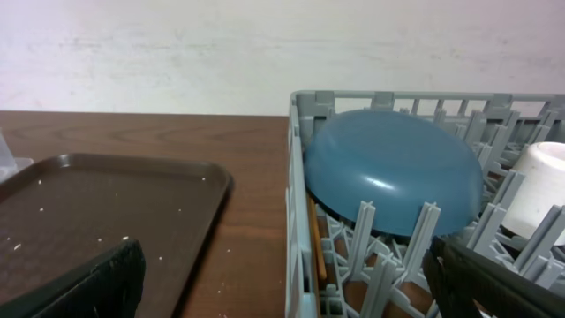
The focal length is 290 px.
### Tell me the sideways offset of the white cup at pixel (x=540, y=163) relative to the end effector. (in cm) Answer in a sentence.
Lining my fingers up with the white cup at pixel (x=540, y=163) takes a sideways move of 24.7 centimetres to the right.

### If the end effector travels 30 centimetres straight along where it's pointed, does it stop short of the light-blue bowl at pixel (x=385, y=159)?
No.

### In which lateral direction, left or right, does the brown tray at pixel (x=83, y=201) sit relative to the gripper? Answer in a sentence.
Horizontally, the brown tray at pixel (x=83, y=201) is offset from the gripper to the left.

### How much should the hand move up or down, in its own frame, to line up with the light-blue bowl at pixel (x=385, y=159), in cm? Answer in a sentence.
For the arm to point straight at the light-blue bowl at pixel (x=385, y=159), its up/down shift in the gripper's own frame is 4.5 centimetres down.

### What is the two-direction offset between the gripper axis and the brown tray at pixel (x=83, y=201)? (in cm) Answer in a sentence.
Aligning the claw with the brown tray at pixel (x=83, y=201) in the gripper frame takes 25.4 centimetres to the left and 13.2 centimetres down.

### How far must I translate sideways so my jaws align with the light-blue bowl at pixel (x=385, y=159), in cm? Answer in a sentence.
The horizontal offset in the image from the tool tip to the light-blue bowl at pixel (x=385, y=159) is 10.0 centimetres to the right.

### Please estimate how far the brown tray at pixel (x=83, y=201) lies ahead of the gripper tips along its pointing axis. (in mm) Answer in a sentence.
In the pointing direction, the distance still to close between the jaws and the brown tray at pixel (x=83, y=201) is 235 millimetres.

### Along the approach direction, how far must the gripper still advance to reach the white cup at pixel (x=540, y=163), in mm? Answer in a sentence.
The axial distance from the jaws to the white cup at pixel (x=540, y=163) is 174 millimetres.

